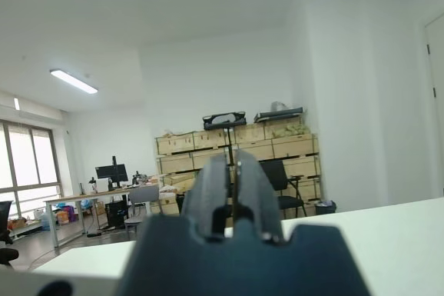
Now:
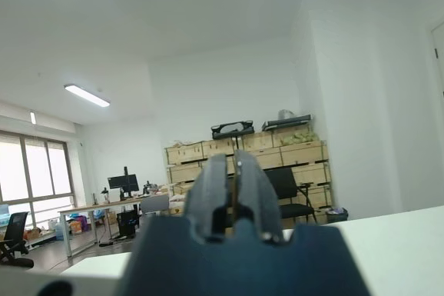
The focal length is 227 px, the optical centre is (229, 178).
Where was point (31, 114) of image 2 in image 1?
[15, 99]
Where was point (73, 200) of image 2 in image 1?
[59, 189]
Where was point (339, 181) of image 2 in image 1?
[329, 174]
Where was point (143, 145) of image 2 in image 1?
[132, 134]
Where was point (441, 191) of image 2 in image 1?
[426, 185]
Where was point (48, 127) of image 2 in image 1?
[32, 113]
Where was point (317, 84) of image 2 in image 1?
[310, 76]
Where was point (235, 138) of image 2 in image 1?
[227, 129]
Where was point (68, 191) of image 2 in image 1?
[54, 180]
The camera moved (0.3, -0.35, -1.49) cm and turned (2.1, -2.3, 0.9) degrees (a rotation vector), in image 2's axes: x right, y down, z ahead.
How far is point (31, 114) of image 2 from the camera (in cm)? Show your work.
In image 1: (15, 99)
Lens distortion: too large to triangulate
Depth by eye ≈ 447.3 cm
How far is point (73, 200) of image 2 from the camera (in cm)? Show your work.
In image 1: (59, 189)
Lens distortion: small
Without the rotation = (59, 189) rotated by (-2.1, 2.3, -0.9) degrees = (73, 199)
Shift in y = 199 - 200 = -1 px, too small to triangulate
Depth by eye ≈ 523.3 cm
